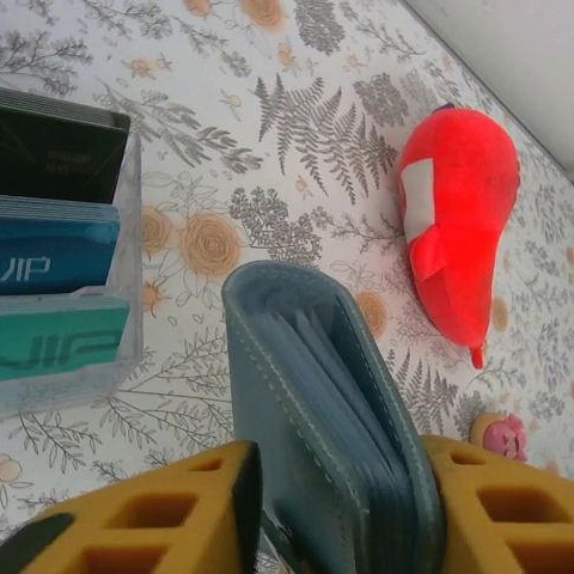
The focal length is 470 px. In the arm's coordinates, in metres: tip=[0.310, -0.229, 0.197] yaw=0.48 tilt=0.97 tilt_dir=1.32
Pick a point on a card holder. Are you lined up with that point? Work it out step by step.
Card holder: pixel (350, 499)
Going straight down, the gripper lands at: (67, 425)
Offset right in the picture: about -0.018 m, ignoring height (the point only appears right of the landing spot because of the viewpoint)
Offset up in the picture: about -0.002 m
Picture right, in the arm's axes = (cos(yaw), sin(yaw)) = (cos(0.48), sin(0.48)) = (0.887, 0.462)
Picture up, in the arm's axes = (-sin(yaw), cos(yaw)) = (-0.462, 0.887)
Move = offset right * picture right + offset up * picture up = -0.018 * (0.887, 0.462) + (-0.002) * (-0.462, 0.887) = (-0.015, -0.010) m
New position = tip + move = (0.310, -0.229) + (-0.015, -0.010) = (0.295, -0.239) m
Distance to move = sqrt((-0.015)^2 + (-0.010)^2) = 0.018 m
Lined up (within 0.02 m)? 0.018 < 0.02, so yes
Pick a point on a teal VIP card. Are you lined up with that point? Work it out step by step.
Teal VIP card: pixel (2, 337)
Going straight down, the gripper lands at: (67, 425)
Offset right in the picture: about -0.037 m
Offset up in the picture: about 0.036 m
Picture right, in the arm's axes = (cos(yaw), sin(yaw)) = (cos(0.48), sin(0.48)) = (0.887, 0.462)
Picture up, in the arm's axes = (-sin(yaw), cos(yaw)) = (-0.462, 0.887)
Move = offset right * picture right + offset up * picture up = -0.037 * (0.887, 0.462) + 0.036 * (-0.462, 0.887) = (-0.049, 0.015) m
New position = tip + move = (0.310, -0.229) + (-0.049, 0.015) = (0.261, -0.214) m
Distance to move = sqrt((-0.049)^2 + 0.015^2) = 0.051 m
Lined up (within 0.02 m)? 0.051 >= 0.02, so no
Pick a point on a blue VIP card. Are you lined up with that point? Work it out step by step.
Blue VIP card: pixel (13, 245)
Going straight down, the gripper lands at: (67, 425)
Offset right in the picture: about -0.040 m
Offset up in the picture: about 0.069 m
Picture right, in the arm's axes = (cos(yaw), sin(yaw)) = (cos(0.48), sin(0.48)) = (0.887, 0.462)
Picture up, in the arm's axes = (-sin(yaw), cos(yaw)) = (-0.462, 0.887)
Move = offset right * picture right + offset up * picture up = -0.040 * (0.887, 0.462) + 0.069 * (-0.462, 0.887) = (-0.067, 0.043) m
New position = tip + move = (0.310, -0.229) + (-0.067, 0.043) = (0.243, -0.186) m
Distance to move = sqrt((-0.067)^2 + 0.043^2) = 0.080 m
Lined up (within 0.02 m)? 0.080 >= 0.02, so no
